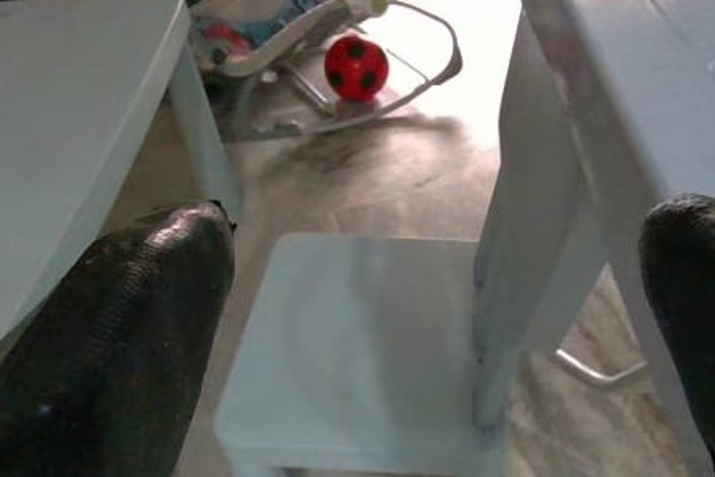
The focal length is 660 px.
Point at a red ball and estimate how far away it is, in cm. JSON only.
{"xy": [356, 63], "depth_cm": 145.6}
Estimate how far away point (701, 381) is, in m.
0.09
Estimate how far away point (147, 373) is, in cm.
7.1
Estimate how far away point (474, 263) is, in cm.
77.3
